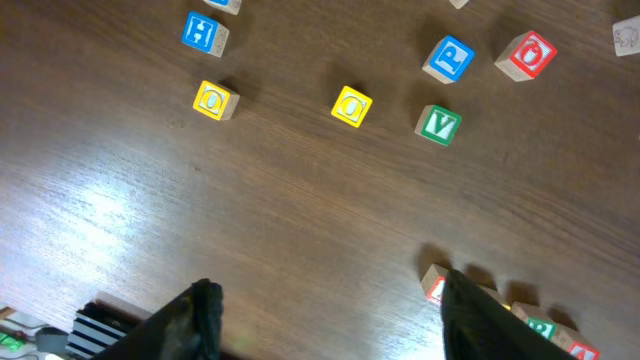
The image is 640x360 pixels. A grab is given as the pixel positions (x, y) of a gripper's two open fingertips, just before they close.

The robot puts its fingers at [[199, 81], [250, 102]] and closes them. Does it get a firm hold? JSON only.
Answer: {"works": true}

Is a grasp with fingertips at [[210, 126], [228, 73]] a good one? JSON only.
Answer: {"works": true}

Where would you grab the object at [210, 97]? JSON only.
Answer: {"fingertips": [[192, 112], [252, 89]]}

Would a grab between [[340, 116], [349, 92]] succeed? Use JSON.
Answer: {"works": false, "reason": "too_narrow"}

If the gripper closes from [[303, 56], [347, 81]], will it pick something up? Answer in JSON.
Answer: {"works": false, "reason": "finger_hits_object"}

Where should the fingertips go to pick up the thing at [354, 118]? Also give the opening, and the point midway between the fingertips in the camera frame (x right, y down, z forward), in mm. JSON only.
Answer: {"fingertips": [[329, 95], [373, 118]], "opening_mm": 51, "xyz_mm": [32, -75, 332]}

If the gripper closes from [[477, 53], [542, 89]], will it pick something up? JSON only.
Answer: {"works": true}

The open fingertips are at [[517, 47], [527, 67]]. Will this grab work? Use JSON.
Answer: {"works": false, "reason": "too_narrow"}

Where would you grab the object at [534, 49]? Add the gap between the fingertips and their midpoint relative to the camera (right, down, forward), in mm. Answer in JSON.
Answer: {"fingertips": [[496, 41], [540, 75]], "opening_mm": 54, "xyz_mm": [190, -117, 308]}

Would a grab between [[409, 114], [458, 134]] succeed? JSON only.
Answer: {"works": true}

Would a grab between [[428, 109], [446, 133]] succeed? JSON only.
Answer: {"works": false, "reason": "too_narrow"}

